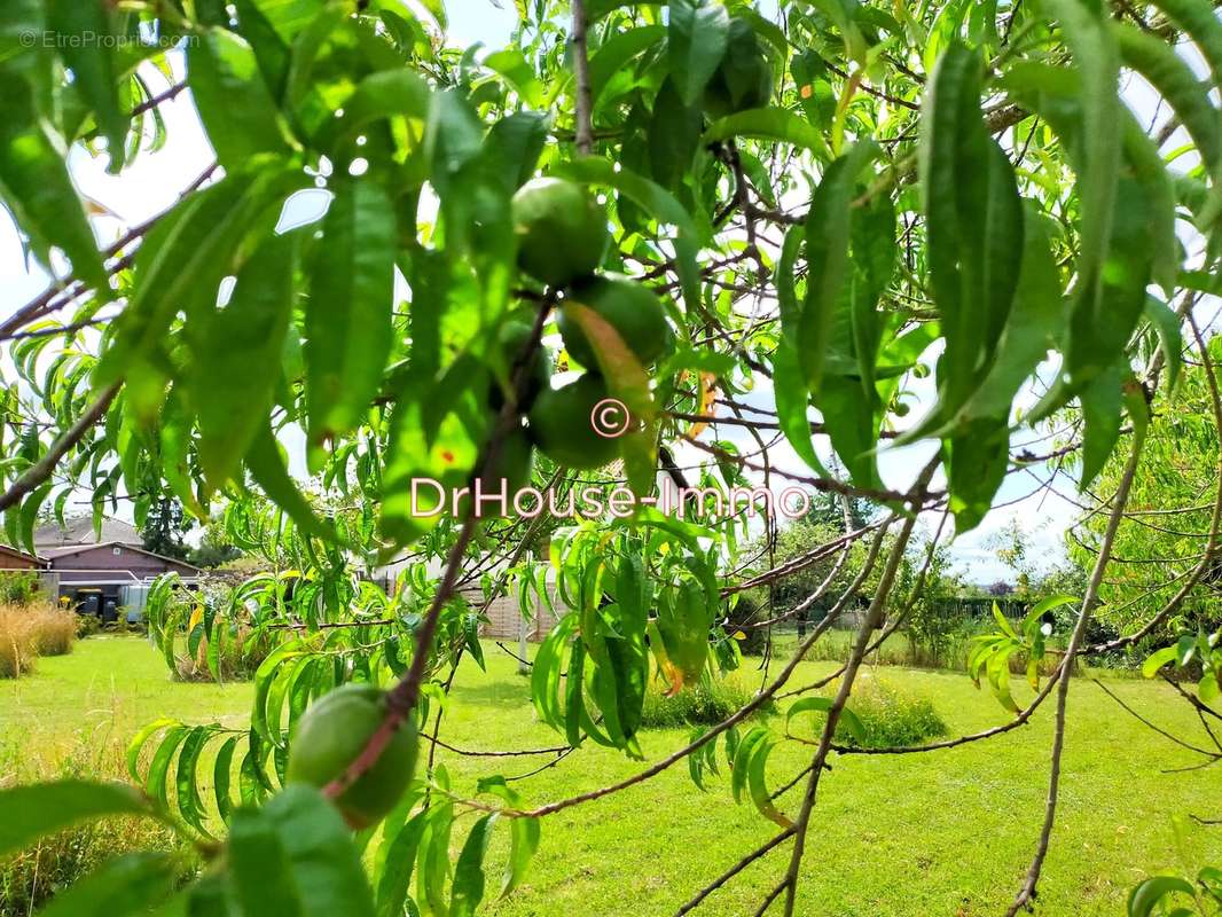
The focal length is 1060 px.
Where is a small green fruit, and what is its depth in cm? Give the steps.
Pixel: (344, 746)
Endpoints: (319, 698), (389, 810)
Apparent size = sqrt((389 - 319)**2 + (810 - 698)**2) = 132 px
Physical size ~ 4.3 cm
Depth = focal length * physical size / apparent size = 1060 * 4.3 / 132 = 34.5 cm
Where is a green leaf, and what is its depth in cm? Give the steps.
Pixel: (968, 225)
Endpoints: (961, 46), (961, 405)
Apparent size = 405 - 46 = 359 px
Physical size ~ 11.5 cm
Depth = focal length * physical size / apparent size = 1060 * 11.5 / 359 = 34.0 cm
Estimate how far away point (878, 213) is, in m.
0.363
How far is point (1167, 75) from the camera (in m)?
0.347
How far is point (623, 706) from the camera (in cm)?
44.2
